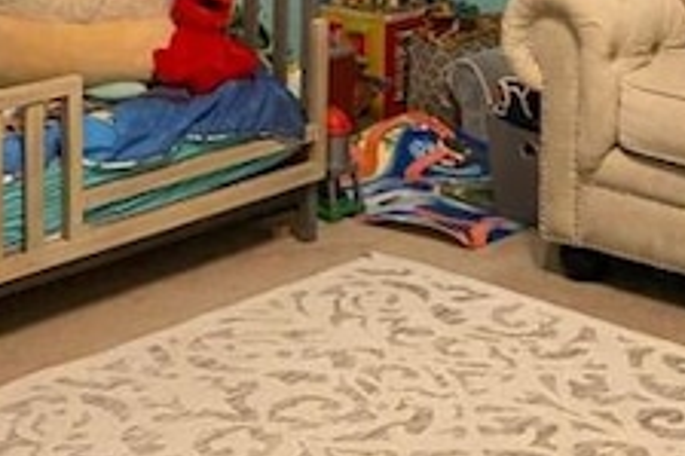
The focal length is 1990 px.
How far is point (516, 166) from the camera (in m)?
4.477
